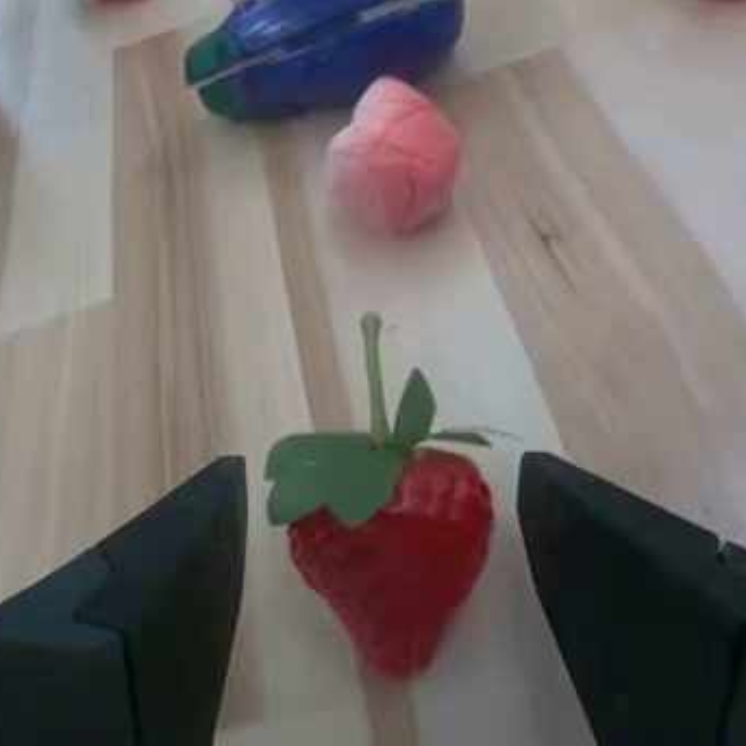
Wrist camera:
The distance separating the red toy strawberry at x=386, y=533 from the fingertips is 1 centimetre.
